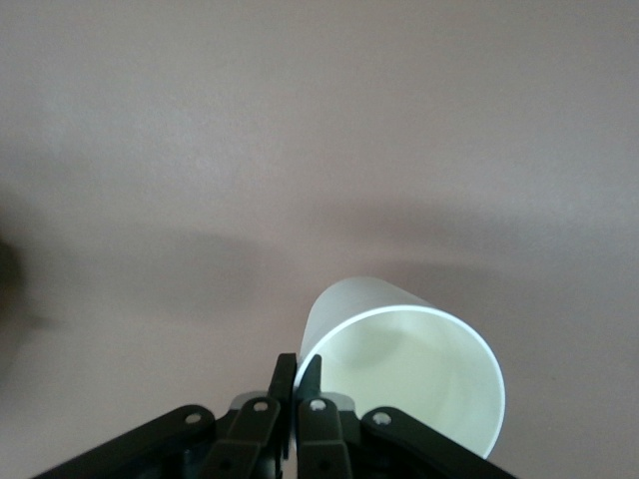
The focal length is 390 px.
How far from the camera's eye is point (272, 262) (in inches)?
13.04

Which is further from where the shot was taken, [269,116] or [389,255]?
[389,255]

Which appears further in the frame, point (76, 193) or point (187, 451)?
point (76, 193)

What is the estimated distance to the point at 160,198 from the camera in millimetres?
321

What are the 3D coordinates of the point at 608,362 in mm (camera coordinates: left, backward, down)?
(-262, -352, 109)

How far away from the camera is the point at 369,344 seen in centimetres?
21.9

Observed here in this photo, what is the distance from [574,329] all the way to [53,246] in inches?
18.21

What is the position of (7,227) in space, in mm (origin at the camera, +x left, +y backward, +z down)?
(265, -323, -14)

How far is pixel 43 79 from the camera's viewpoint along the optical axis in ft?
1.000

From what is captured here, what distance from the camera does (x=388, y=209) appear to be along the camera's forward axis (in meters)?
0.326

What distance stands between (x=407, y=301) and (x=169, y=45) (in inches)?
11.27

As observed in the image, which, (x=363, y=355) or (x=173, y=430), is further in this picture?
(x=363, y=355)

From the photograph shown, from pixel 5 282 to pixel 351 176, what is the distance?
1.020 feet

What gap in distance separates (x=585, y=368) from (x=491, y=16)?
31.8 centimetres

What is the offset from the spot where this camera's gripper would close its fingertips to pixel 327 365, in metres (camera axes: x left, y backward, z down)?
(-0.013, -0.053, 0.006)

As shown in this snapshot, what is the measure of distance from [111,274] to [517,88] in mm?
374

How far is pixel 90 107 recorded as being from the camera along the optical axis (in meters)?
0.309

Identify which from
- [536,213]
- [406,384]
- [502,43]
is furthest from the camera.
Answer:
[536,213]

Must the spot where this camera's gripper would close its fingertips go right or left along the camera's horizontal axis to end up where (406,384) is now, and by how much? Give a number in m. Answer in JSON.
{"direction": "right", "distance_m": 0.052}

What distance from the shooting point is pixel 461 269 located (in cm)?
33.5

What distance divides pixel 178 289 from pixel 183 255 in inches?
1.20

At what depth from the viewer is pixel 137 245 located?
32.7cm

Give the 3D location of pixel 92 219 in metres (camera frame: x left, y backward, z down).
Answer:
(0.194, -0.323, -0.021)

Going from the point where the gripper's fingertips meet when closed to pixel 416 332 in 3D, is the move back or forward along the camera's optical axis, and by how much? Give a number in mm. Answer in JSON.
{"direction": "forward", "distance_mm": 38}

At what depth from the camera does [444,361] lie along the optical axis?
0.574 feet

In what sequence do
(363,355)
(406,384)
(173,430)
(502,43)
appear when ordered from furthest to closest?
(502,43) > (363,355) > (406,384) > (173,430)

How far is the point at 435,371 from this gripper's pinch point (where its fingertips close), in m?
0.065
